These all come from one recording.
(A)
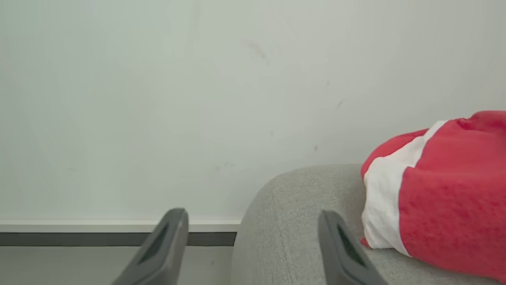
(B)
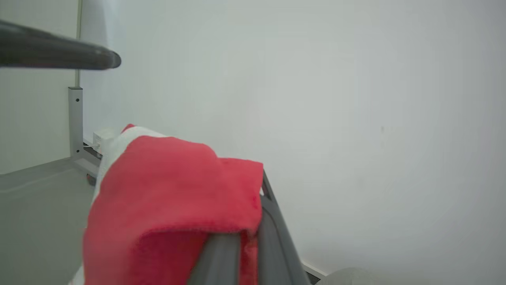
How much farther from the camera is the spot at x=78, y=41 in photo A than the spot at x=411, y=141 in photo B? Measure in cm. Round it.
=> 8 cm.
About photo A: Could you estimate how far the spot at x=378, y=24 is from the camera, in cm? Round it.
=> 58 cm.
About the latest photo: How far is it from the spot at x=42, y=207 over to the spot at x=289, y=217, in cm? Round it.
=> 87 cm.
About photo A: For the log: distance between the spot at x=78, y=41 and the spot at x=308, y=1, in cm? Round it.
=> 37 cm.
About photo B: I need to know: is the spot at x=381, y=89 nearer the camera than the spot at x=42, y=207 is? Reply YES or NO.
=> YES.
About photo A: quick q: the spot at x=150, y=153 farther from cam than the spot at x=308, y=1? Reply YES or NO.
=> YES.
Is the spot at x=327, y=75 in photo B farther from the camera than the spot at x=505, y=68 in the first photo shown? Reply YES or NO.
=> NO.
